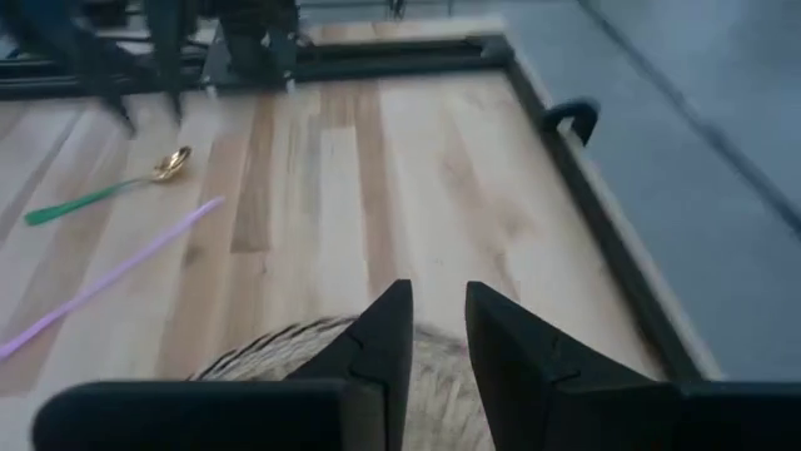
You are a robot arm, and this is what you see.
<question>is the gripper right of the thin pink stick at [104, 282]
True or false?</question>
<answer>True</answer>
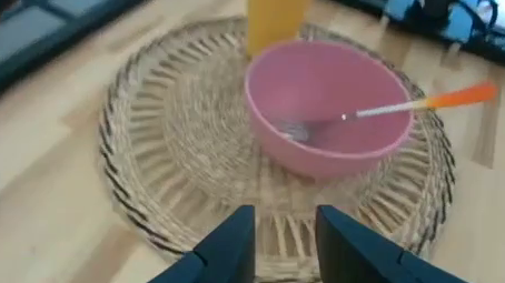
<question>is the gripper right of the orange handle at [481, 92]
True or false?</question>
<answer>False</answer>
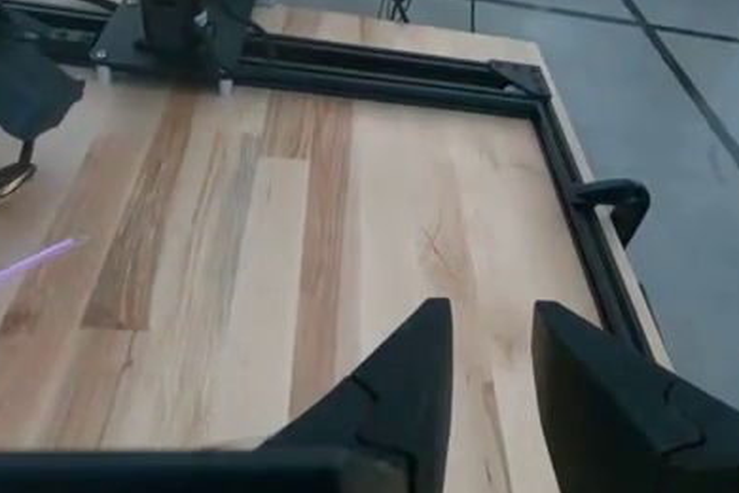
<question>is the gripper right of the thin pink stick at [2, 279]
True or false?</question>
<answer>True</answer>
